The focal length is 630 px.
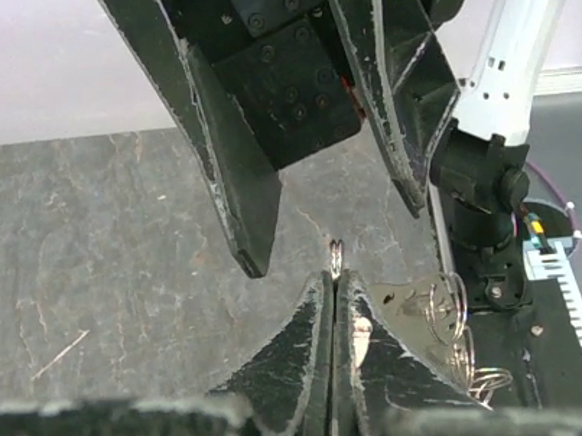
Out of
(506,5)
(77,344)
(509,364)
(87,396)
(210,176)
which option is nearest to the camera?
(210,176)

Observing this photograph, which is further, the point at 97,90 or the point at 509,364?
the point at 97,90

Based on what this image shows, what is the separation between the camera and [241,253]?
188mm

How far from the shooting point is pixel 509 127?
0.531 metres

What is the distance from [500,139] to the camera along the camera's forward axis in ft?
1.748

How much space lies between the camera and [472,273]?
62.1 centimetres

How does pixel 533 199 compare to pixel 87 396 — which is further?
pixel 533 199

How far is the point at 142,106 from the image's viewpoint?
938mm

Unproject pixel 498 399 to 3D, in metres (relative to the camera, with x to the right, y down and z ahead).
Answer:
(0.181, 0.158, 0.533)

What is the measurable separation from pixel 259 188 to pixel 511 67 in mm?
374

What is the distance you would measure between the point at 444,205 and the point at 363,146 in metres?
0.158

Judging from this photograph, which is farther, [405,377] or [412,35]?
[412,35]

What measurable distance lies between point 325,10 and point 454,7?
0.150 m

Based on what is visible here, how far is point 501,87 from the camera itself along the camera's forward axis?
52.2 cm

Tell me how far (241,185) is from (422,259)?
489 millimetres

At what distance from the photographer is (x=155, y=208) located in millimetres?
788

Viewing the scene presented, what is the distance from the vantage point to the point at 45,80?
0.913 meters

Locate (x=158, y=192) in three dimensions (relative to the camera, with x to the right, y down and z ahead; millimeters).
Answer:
(-167, -32, 809)

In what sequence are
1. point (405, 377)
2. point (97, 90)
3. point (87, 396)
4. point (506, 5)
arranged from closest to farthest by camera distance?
1. point (405, 377)
2. point (506, 5)
3. point (87, 396)
4. point (97, 90)

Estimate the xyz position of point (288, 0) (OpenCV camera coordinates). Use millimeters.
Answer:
(-1, -77, 219)

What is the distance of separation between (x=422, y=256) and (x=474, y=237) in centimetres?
6.6

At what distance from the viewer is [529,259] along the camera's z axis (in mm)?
635

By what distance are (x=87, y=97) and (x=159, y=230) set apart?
292 millimetres
